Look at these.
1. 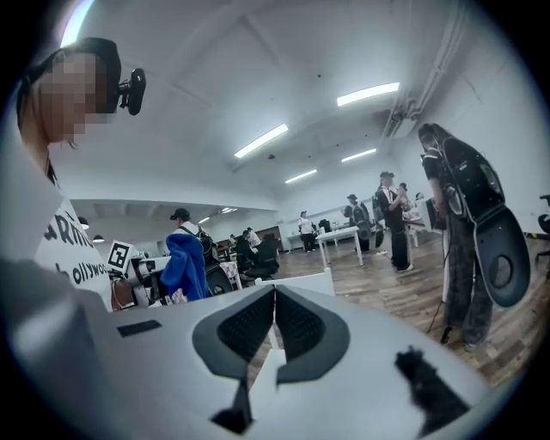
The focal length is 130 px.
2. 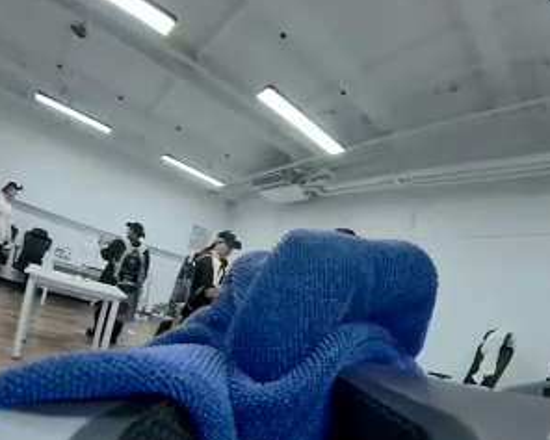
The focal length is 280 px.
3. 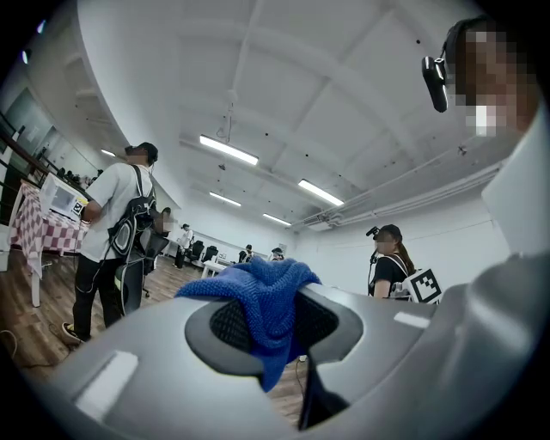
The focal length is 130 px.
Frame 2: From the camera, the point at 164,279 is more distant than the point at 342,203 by 1.2 metres.
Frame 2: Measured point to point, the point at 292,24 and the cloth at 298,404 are 3.4 metres apart.
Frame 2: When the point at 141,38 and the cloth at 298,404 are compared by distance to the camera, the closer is the cloth at 298,404.
